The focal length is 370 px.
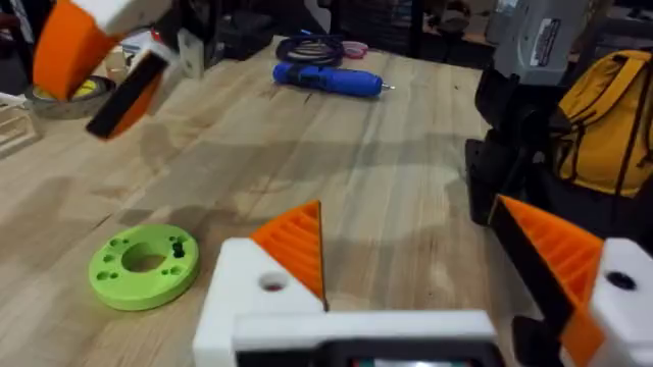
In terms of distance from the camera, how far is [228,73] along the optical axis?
73.3cm

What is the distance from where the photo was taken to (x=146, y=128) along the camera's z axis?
0.54 m

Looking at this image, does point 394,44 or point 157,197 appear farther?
point 394,44

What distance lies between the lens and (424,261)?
0.38m

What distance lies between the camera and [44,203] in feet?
1.31

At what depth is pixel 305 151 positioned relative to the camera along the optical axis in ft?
1.73

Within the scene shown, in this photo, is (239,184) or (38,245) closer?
(38,245)

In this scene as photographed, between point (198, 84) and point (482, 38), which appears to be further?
point (482, 38)

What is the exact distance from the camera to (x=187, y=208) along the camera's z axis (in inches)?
16.16

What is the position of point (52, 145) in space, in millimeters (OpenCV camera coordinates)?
(-354, -55, 485)

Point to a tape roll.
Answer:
(71, 93)

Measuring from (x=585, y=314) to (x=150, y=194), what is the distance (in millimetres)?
420

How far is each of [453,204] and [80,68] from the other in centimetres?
39.9

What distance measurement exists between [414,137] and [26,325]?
20.38 inches

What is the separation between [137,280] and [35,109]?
1.285ft

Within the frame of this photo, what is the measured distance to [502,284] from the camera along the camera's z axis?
36.3cm

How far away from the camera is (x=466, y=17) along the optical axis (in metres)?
1.65

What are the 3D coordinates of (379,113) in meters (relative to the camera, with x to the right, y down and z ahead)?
(0.097, -0.128, 0.649)
